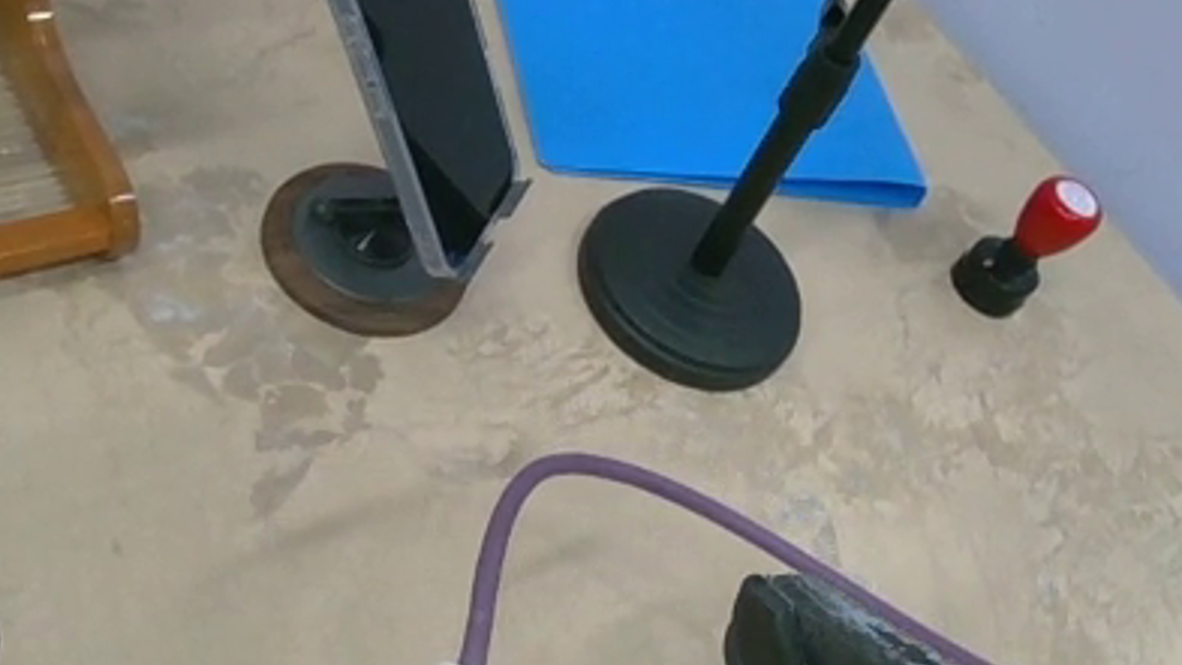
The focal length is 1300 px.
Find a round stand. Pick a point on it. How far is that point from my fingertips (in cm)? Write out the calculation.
Where the fingertips would meet: pixel (387, 607), depth ≈ 14.8 cm
Round stand: pixel (705, 329), depth ≈ 59.0 cm
Ahead = object depth - fingertip depth = 59.0 - 14.8 = 44.2 cm
Right of the fingertips ≈ 12.2 cm
Down from the fingertips ≈ -5.2 cm
Distance = √(ahead² + right² + down²) = √(44.2² + 12.2² + (-5.2)²) = 46.1 cm
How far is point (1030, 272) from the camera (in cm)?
67.6
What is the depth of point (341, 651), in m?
0.46
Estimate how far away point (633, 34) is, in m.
0.71
